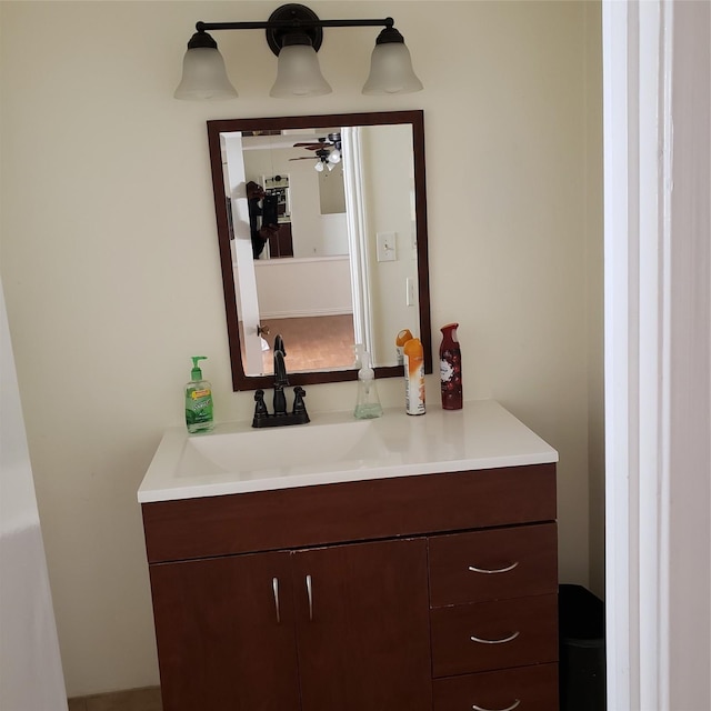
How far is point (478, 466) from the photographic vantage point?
180cm

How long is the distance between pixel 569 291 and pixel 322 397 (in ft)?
2.66

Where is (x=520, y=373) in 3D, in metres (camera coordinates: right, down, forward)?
(0.50, 0.06, 2.34)

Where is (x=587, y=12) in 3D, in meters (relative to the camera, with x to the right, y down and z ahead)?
(0.66, -0.97, 2.17)

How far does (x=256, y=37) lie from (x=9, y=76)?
66 centimetres

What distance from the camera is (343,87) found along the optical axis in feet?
6.99

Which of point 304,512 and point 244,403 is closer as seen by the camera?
point 304,512

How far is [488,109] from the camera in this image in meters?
2.19

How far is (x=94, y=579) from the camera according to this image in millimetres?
2299

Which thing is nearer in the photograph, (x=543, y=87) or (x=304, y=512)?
(x=304, y=512)

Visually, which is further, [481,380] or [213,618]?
[481,380]

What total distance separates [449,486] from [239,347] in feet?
2.50

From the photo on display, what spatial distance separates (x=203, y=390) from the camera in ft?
7.11

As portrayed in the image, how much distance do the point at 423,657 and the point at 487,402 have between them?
773 mm

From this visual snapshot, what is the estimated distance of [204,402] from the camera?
2.16 metres

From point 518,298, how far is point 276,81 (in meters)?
0.93

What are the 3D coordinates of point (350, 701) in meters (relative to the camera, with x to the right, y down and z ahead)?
(-0.01, 0.86, 1.89)

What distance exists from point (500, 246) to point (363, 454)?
758mm

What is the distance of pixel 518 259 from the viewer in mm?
2273

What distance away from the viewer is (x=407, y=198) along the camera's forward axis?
7.20ft

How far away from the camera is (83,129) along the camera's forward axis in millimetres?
2076
